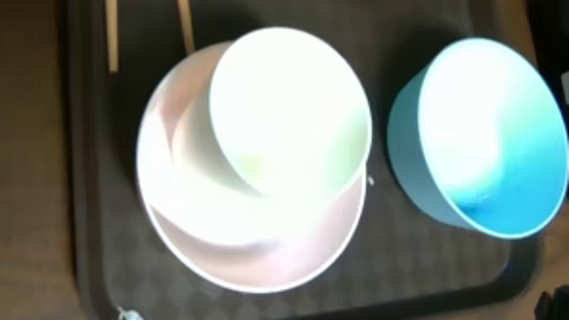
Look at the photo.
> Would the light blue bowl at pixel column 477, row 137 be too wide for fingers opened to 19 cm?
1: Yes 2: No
2: No
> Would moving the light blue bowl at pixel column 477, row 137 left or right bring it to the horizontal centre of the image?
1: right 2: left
2: left
